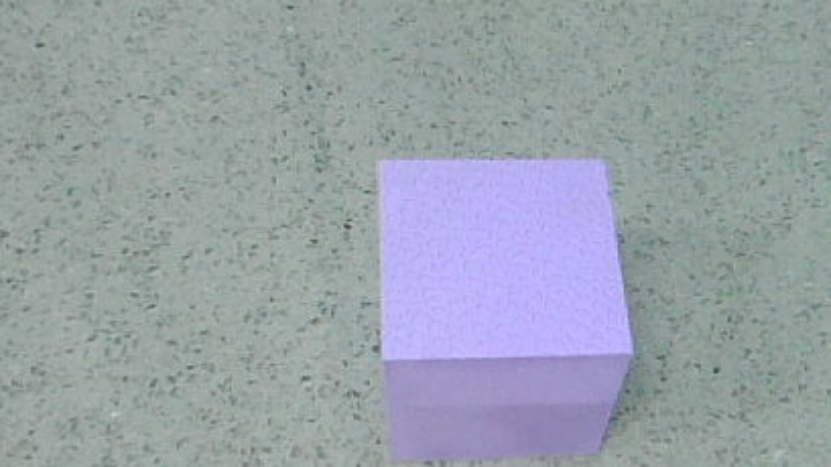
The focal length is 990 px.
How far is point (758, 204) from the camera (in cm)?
34.6
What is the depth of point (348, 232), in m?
0.326
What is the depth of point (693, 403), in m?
0.305
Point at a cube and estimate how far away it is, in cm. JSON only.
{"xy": [504, 319], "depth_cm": 24.3}
